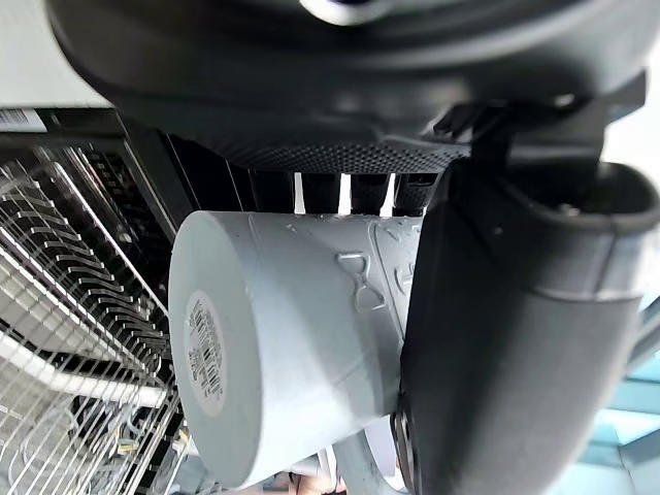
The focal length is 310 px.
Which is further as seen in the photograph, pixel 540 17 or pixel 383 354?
pixel 383 354

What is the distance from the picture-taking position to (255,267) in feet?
0.219

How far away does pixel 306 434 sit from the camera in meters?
0.068

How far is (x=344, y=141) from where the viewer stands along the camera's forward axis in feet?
0.196

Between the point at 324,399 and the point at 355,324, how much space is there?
0.059 feet

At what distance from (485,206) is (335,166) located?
4.0cm

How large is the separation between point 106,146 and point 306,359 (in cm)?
28.7

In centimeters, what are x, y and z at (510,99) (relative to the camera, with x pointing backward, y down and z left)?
(-4.7, -2.4, -2.5)

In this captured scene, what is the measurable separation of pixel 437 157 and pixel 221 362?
71mm

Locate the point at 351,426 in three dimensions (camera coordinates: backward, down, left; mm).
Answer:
(-74, 41, -2)

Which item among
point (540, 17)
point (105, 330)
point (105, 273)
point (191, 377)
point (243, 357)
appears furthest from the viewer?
point (105, 330)

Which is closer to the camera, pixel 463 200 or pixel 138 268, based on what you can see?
pixel 463 200

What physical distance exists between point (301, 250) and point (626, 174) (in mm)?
62

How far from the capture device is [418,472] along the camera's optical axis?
68 mm

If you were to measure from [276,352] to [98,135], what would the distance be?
0.930 feet

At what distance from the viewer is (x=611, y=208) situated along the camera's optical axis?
0.151 ft

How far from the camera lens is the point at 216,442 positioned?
0.268 ft

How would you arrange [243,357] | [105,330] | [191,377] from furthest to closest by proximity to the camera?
[105,330], [191,377], [243,357]

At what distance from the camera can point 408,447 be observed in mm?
71

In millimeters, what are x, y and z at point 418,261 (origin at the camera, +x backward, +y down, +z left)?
(-64, 0, -15)

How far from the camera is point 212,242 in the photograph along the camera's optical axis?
75 millimetres

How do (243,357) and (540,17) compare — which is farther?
(243,357)

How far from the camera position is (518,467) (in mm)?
56
